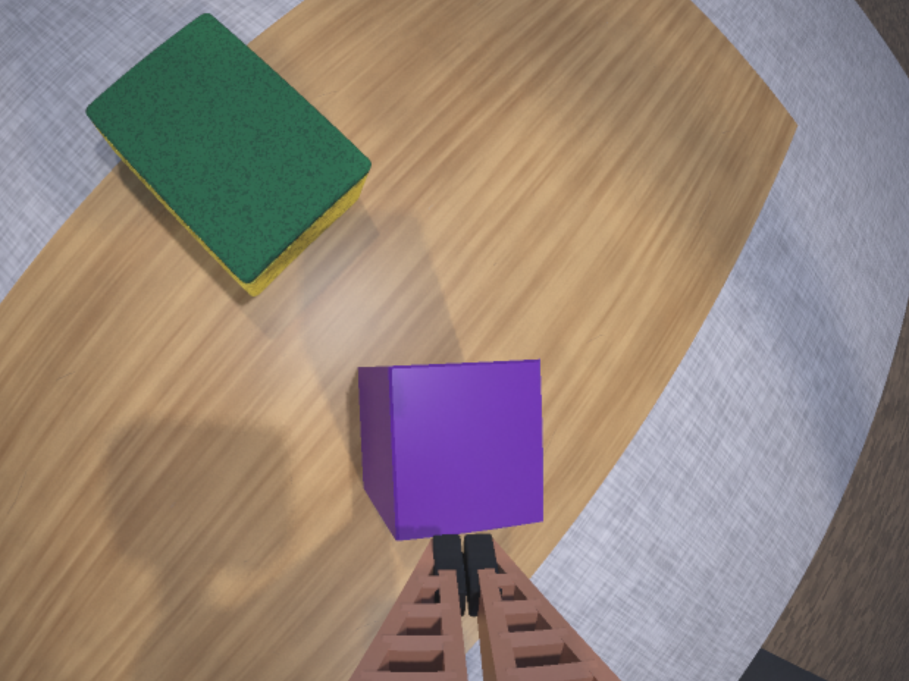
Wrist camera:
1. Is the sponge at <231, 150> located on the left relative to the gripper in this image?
yes
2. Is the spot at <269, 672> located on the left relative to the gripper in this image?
yes
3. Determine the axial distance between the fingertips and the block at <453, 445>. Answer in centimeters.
It's 4.0 cm.
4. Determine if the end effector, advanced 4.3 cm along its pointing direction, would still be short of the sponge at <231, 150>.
yes
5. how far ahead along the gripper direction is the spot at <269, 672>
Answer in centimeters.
That'd be 5.1 cm.
